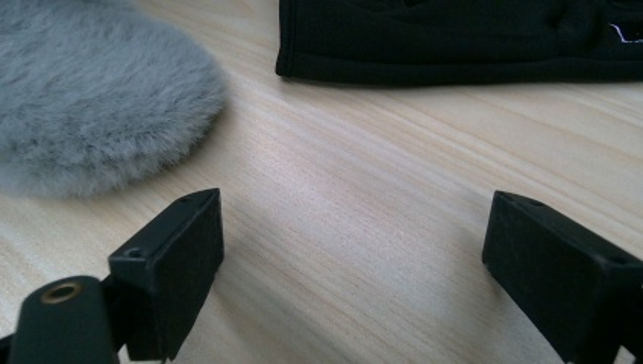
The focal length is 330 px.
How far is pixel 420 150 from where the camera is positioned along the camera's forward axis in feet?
0.403

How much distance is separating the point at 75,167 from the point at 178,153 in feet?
0.098

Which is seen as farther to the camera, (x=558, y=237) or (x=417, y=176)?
(x=417, y=176)

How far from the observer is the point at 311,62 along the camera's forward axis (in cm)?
13.0

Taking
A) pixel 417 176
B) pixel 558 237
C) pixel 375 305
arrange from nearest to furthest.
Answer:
pixel 558 237, pixel 375 305, pixel 417 176

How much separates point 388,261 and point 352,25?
0.291 ft

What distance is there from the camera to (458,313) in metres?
0.096

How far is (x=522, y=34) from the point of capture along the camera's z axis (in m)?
0.133

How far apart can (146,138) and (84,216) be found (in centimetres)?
3.5

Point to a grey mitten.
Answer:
(97, 114)

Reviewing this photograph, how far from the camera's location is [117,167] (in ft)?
0.346

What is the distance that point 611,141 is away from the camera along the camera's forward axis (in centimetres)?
12.3

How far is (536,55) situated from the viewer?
0.435 ft

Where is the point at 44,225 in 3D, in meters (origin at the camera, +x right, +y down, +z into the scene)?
(-0.092, 0.015, 0.109)

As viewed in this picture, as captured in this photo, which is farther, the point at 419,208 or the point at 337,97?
the point at 337,97

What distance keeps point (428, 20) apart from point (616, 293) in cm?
11.5

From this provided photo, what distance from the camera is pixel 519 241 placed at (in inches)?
2.90

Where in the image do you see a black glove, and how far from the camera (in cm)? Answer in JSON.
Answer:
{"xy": [457, 37], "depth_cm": 13.0}

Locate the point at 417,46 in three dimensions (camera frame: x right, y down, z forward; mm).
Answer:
(38, -53, 129)
